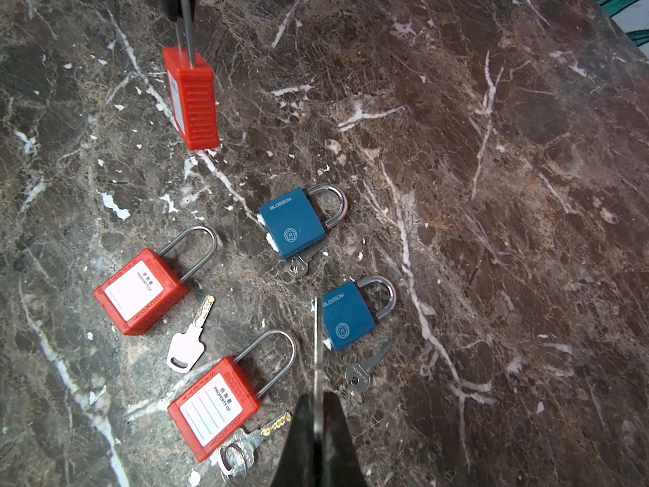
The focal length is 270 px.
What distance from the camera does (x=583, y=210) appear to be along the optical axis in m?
0.261

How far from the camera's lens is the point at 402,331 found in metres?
0.214

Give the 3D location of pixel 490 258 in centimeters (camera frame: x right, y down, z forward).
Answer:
(14.0, 1.2, 23.9)

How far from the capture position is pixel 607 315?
23.4 cm

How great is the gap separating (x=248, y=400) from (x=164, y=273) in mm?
101

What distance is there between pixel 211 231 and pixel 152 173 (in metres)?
0.081

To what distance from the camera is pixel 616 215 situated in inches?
10.31

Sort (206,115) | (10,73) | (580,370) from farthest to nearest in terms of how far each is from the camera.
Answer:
1. (10,73)
2. (580,370)
3. (206,115)

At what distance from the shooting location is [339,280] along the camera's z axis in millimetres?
221

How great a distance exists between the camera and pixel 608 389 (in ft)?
0.710

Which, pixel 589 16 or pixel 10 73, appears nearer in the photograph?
pixel 10 73

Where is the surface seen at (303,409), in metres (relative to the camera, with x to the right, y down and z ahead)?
(-0.006, 0.046, 0.080)

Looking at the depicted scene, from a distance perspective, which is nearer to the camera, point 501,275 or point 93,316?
point 93,316

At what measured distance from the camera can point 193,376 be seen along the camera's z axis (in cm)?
19.2

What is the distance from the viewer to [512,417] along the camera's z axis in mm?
204

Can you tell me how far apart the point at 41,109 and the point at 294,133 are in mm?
228

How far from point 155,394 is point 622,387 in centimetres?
35.1

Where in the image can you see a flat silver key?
(316,337)
